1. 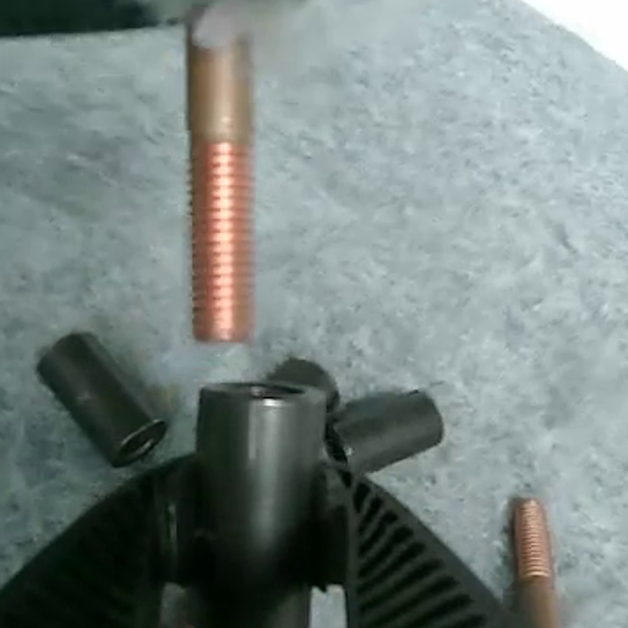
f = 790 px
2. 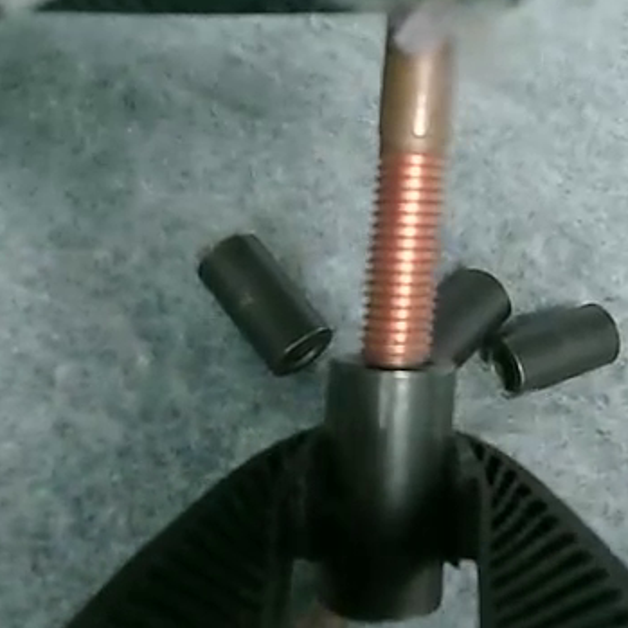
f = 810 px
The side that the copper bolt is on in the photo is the right.
